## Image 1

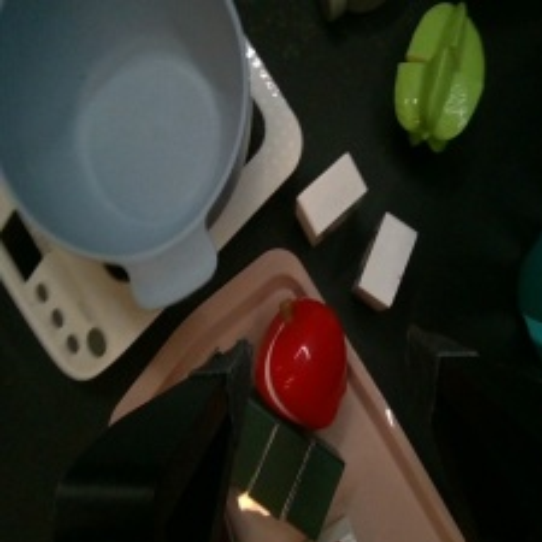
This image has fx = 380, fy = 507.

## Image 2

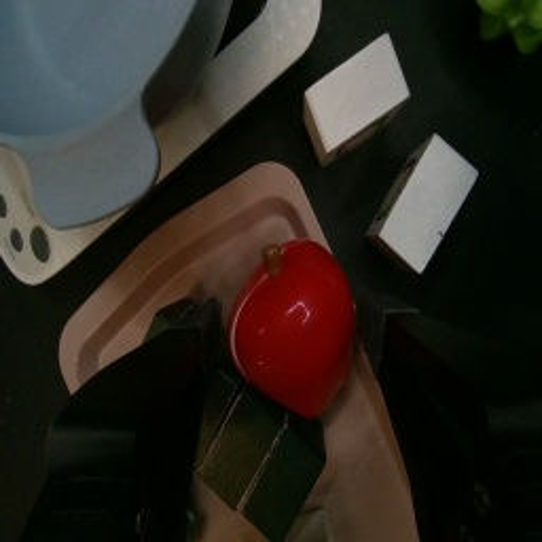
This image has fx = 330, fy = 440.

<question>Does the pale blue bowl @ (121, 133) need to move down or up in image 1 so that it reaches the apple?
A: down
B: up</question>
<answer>A</answer>
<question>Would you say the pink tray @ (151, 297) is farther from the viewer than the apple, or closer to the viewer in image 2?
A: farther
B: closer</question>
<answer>A</answer>
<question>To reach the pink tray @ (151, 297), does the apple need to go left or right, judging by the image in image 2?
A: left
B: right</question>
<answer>A</answer>
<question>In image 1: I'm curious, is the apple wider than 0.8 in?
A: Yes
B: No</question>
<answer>A</answer>
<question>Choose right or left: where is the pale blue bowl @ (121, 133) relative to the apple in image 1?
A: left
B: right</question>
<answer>A</answer>
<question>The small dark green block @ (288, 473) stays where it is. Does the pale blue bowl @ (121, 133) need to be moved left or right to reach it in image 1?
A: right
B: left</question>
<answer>A</answer>
